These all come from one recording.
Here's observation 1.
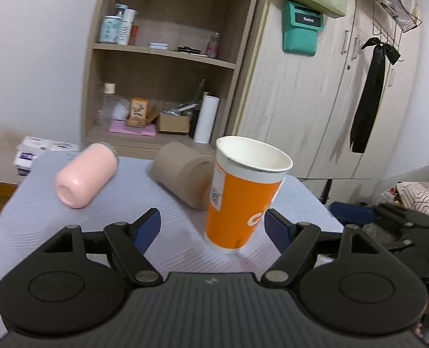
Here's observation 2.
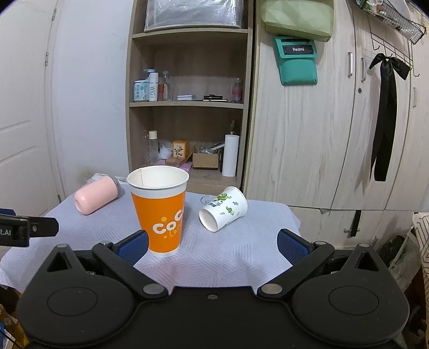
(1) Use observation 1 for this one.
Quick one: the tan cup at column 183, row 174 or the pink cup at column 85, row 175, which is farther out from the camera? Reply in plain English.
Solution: the tan cup
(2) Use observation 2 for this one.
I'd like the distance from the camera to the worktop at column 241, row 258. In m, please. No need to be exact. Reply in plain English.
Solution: Depth: 0.32 metres.
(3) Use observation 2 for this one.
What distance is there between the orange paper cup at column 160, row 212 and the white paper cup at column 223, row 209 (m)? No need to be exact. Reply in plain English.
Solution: My estimate is 0.14 metres.
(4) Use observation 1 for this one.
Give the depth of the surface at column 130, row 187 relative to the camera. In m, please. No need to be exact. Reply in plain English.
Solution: Maybe 0.35 metres.
